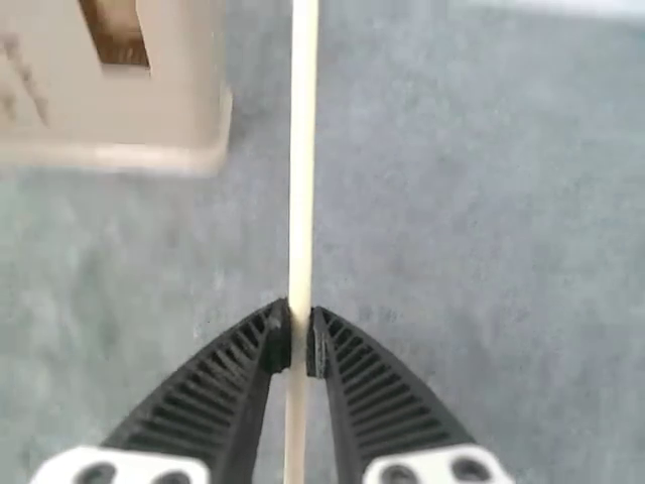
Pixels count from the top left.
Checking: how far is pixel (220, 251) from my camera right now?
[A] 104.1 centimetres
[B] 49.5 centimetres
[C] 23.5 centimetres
[C]
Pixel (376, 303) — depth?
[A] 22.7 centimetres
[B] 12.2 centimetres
[A]
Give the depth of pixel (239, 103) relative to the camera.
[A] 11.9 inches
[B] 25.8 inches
[A]
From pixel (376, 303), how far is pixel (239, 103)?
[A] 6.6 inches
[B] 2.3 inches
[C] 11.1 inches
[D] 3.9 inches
[A]
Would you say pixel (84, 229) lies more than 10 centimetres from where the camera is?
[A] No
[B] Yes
[B]
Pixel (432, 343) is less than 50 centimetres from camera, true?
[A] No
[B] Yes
[B]
